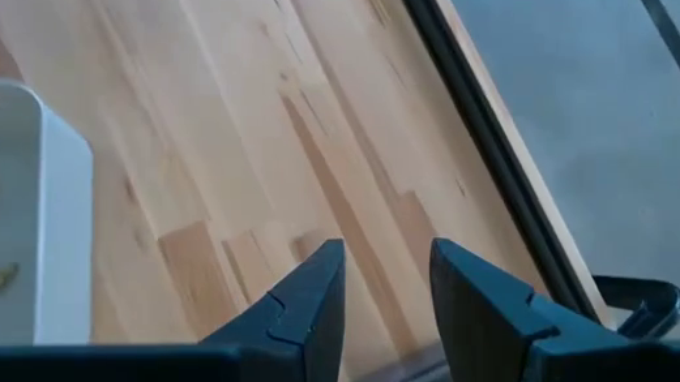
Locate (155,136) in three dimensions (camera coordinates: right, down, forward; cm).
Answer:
(-14.7, -4.4, 34.2)

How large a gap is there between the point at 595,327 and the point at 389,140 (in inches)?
12.20

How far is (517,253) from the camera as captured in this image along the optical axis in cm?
36.2

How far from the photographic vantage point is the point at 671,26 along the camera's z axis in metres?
1.464

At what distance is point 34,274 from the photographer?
0.314 metres

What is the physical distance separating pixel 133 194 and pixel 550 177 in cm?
128.9

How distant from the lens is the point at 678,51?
145.1 centimetres

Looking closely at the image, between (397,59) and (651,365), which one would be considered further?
(397,59)

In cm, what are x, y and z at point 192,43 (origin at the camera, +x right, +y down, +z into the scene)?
(-12.4, -12.4, 35.7)

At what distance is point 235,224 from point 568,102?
1366 mm

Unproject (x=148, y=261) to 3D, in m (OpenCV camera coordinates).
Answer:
(-0.146, 0.054, 0.327)

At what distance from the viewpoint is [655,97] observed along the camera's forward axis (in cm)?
141.3

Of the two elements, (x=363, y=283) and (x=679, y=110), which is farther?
(x=679, y=110)

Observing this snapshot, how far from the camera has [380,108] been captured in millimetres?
368

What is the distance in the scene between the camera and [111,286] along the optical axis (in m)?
0.322

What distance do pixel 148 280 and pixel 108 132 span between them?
121 mm

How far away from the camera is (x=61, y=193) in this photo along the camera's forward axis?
0.274 meters

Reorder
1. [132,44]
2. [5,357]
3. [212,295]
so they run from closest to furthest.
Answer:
[5,357]
[212,295]
[132,44]

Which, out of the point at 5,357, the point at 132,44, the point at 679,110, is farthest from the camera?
the point at 679,110

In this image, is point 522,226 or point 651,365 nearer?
point 651,365

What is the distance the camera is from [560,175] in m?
1.326

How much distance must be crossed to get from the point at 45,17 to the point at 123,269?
21.4 cm
